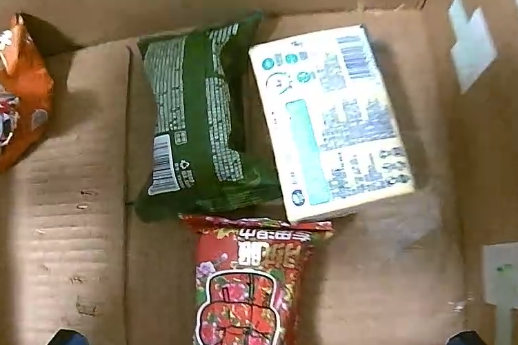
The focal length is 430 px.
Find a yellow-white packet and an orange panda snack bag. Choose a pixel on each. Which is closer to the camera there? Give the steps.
Yellow-white packet: at (332, 116), depth ≈ 19.6 cm
Orange panda snack bag: at (14, 96), depth ≈ 23.1 cm
Depths: 19.6 < 23.1
Answer: yellow-white packet
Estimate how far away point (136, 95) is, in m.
0.265
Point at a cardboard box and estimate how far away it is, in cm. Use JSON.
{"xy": [497, 89], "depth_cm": 17.1}
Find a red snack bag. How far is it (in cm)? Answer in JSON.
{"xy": [249, 303], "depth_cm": 20.8}
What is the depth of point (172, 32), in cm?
26.9
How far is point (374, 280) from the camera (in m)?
0.233
